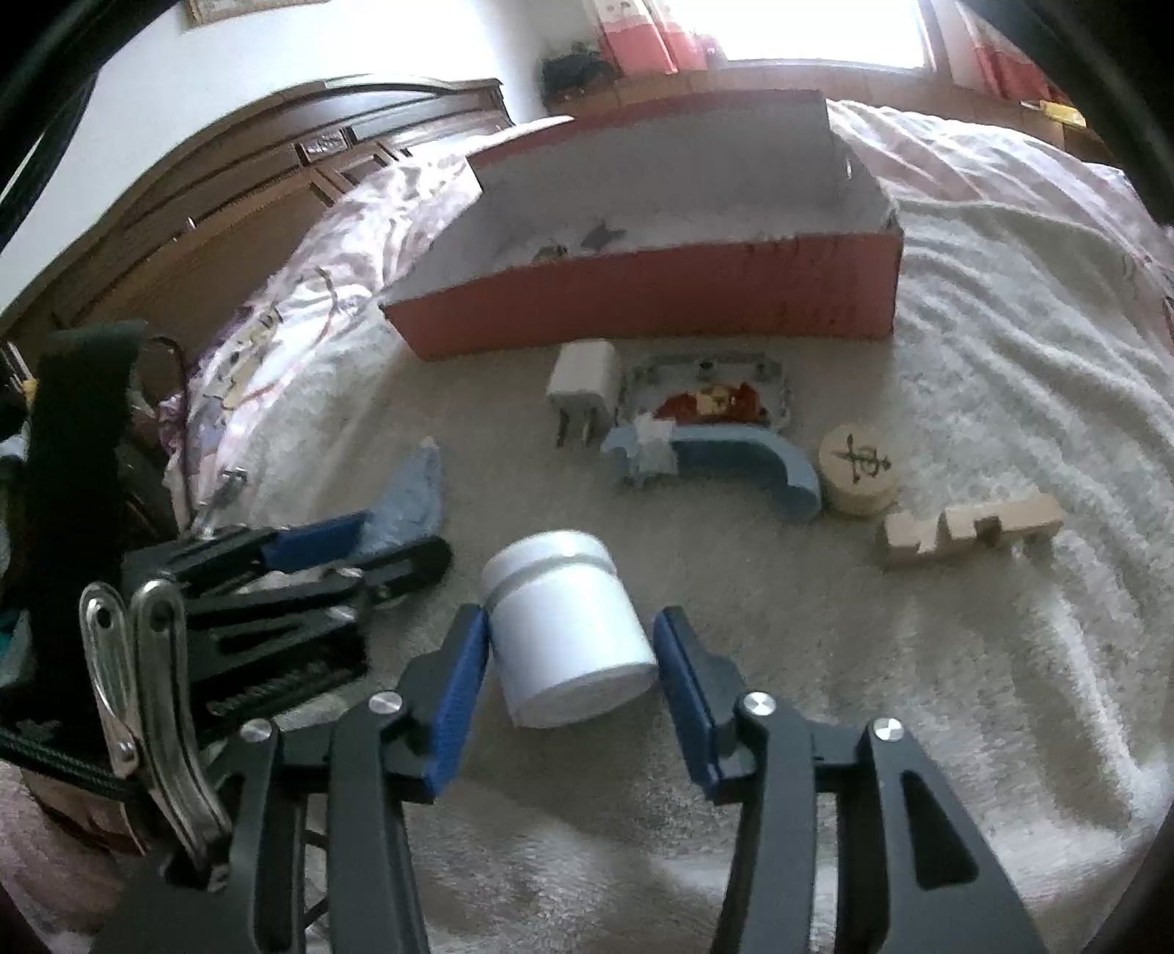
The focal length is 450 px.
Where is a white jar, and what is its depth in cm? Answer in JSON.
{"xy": [572, 654], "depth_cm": 9.5}
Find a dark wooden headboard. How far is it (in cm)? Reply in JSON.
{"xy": [238, 240], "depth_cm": 67.1}
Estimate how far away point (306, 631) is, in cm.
9.4
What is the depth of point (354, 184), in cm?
88.6
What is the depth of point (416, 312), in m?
0.235
